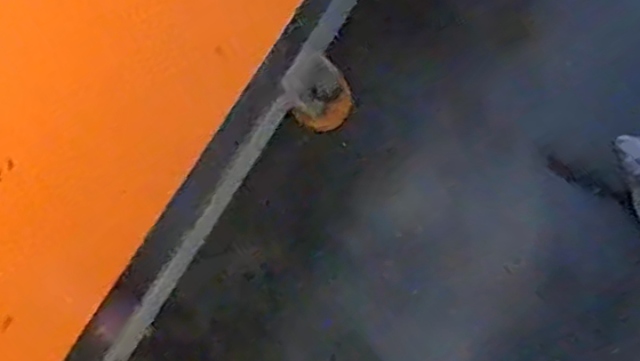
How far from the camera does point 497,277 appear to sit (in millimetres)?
1414

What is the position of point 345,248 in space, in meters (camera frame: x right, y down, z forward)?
(0.050, 0.132, 1.407)

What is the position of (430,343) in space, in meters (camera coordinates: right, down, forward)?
(0.225, 0.333, 1.484)

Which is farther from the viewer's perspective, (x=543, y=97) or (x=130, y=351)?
(x=543, y=97)

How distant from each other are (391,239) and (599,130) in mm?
471

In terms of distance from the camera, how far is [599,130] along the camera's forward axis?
57.64 inches

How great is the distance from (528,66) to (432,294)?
50.5 centimetres

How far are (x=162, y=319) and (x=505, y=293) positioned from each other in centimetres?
65.3

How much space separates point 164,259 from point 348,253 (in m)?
0.350

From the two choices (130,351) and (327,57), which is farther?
(327,57)

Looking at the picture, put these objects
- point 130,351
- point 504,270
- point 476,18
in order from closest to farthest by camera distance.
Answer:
point 130,351, point 504,270, point 476,18

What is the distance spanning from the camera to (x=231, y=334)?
1346 millimetres

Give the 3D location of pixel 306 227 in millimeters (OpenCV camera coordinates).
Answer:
(-25, 91, 1387)

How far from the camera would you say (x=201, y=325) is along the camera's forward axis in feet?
4.361

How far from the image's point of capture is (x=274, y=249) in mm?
1373

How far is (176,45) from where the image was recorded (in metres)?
1.356

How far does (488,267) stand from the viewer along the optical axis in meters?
1.414

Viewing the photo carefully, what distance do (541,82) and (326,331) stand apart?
67.1 cm

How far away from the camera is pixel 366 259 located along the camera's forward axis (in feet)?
4.615

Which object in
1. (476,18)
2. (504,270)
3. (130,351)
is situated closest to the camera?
(130,351)

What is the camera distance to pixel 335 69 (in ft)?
4.684

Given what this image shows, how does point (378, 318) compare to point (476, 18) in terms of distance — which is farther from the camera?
point (476, 18)

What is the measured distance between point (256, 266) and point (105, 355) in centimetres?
31.1
